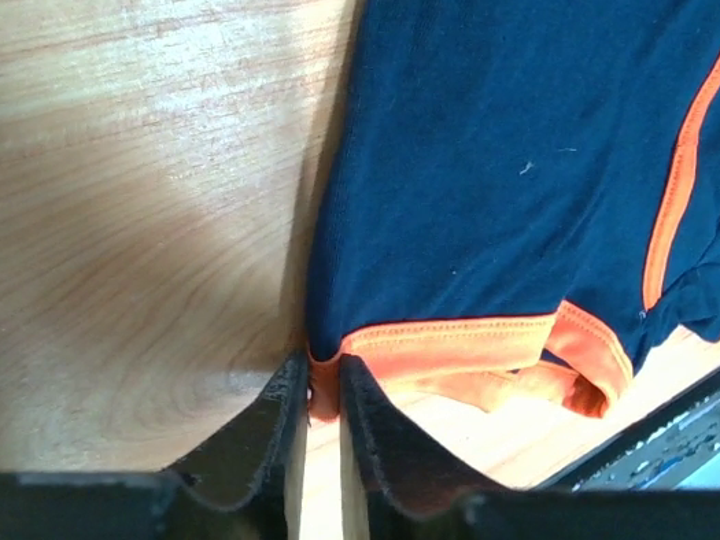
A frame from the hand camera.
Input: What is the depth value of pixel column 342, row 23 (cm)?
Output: 11.1 cm.
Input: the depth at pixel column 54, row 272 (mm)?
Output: 103 mm.
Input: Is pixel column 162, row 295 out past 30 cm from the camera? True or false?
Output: False.
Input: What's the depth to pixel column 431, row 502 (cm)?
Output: 6.6 cm.
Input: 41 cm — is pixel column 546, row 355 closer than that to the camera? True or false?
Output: True.
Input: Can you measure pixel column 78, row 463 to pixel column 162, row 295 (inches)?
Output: 1.8 in.
